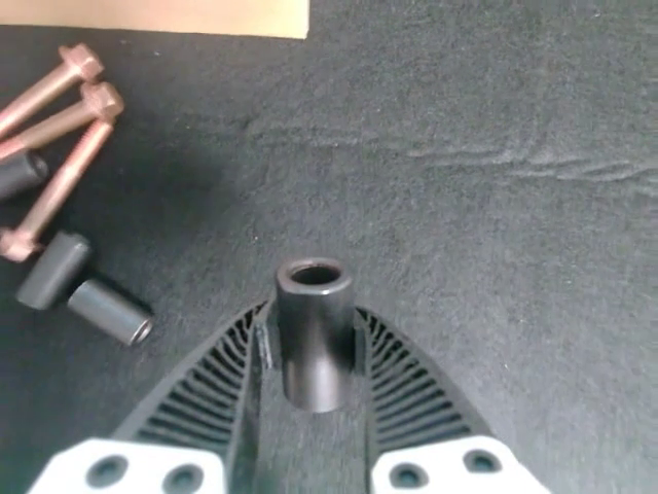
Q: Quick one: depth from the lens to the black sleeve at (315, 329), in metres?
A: The black sleeve at (315, 329) sits about 0.119 m away.
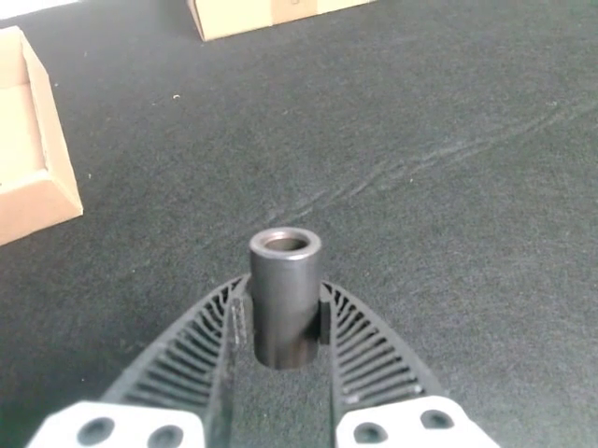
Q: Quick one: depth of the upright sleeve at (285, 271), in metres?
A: The upright sleeve at (285, 271) sits about 0.111 m away.
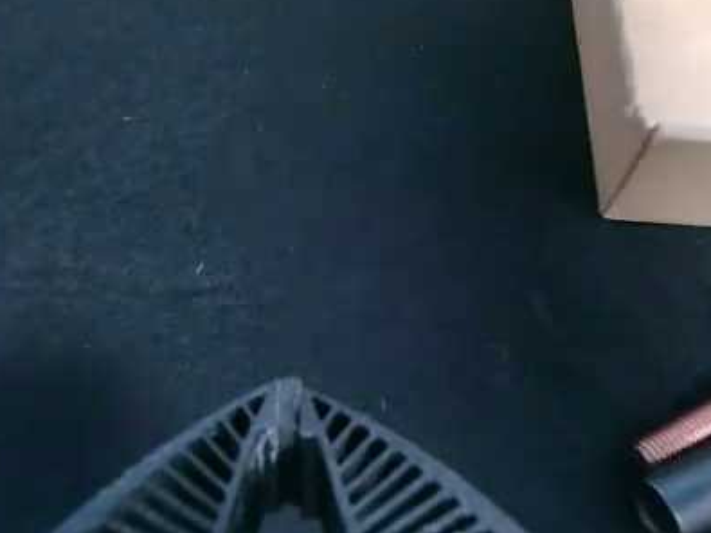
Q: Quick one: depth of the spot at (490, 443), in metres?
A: The spot at (490, 443) sits about 0.195 m away.
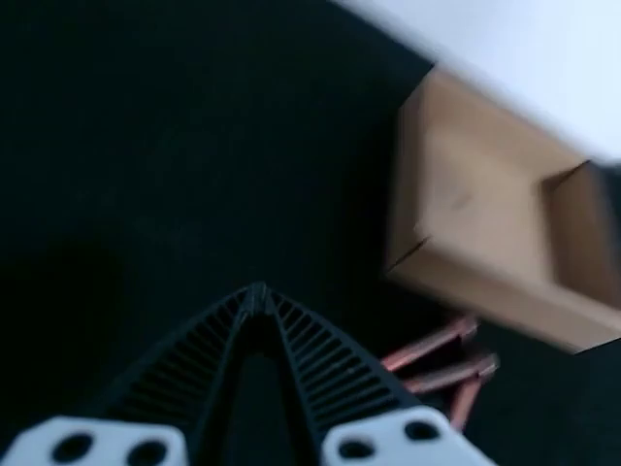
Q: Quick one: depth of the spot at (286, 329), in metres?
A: The spot at (286, 329) sits about 0.109 m away.
